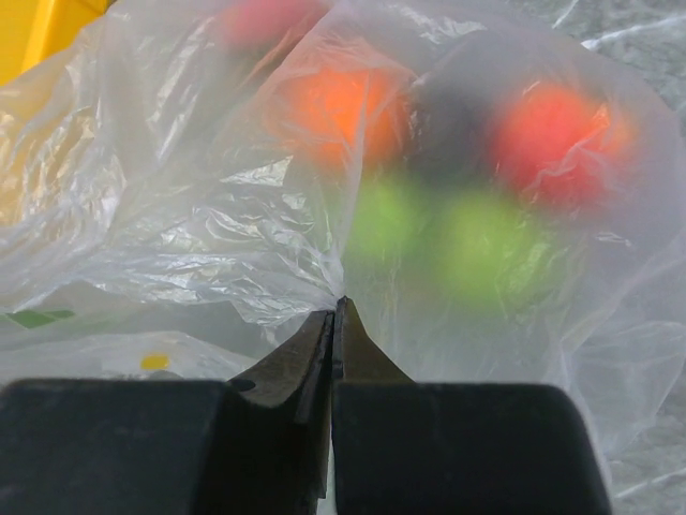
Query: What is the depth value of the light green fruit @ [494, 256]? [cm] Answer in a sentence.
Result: The distance from the camera to the light green fruit @ [494, 256] comes out to 30.6 cm.
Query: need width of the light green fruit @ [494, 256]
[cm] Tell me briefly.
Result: Edge to edge, the light green fruit @ [494, 256] spans 8.2 cm.
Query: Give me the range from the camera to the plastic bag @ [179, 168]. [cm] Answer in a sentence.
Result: From the lens, the plastic bag @ [179, 168] is about 29.0 cm away.
